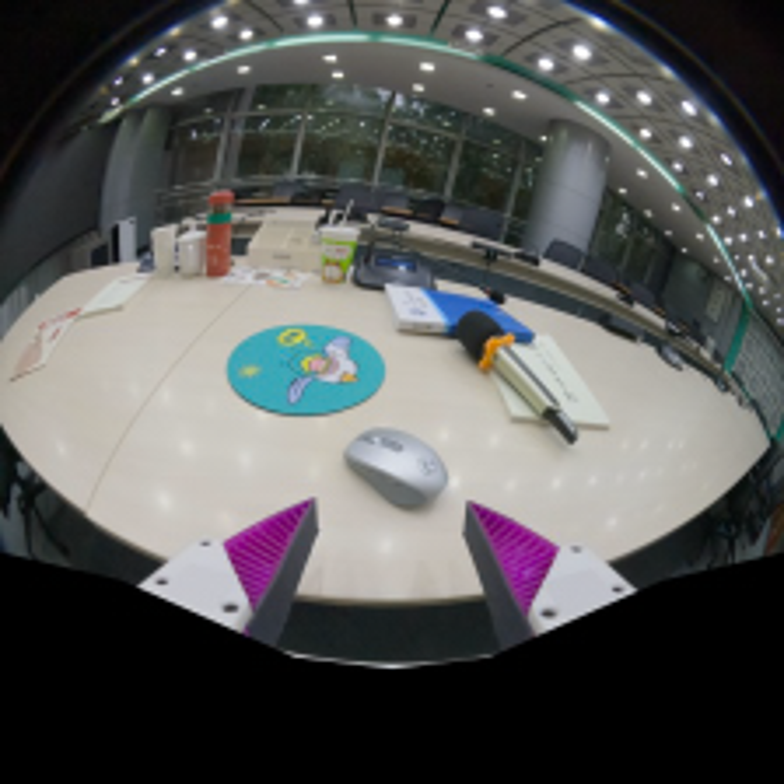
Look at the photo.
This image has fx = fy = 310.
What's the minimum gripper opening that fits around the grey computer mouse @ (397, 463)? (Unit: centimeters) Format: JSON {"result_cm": 6.1}
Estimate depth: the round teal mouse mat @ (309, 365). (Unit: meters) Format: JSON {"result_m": 0.401}
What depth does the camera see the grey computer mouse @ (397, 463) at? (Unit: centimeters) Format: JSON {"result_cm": 26.1}
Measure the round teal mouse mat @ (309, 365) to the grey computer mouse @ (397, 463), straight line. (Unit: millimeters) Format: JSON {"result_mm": 206}
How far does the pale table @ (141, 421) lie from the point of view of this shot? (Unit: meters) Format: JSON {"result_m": 0.261}
